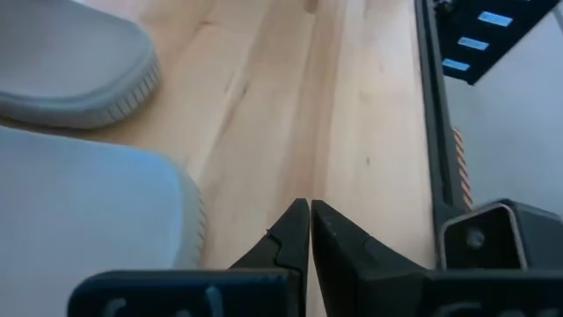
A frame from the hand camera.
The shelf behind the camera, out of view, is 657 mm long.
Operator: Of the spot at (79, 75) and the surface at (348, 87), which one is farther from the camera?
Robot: the surface at (348, 87)
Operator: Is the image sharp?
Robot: No, it's rather blurry
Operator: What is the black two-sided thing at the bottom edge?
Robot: It is the gripper, with its two fingers close together.
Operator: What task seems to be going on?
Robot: Unclear; gripper over a wooden surface
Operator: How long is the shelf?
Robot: 657 mm
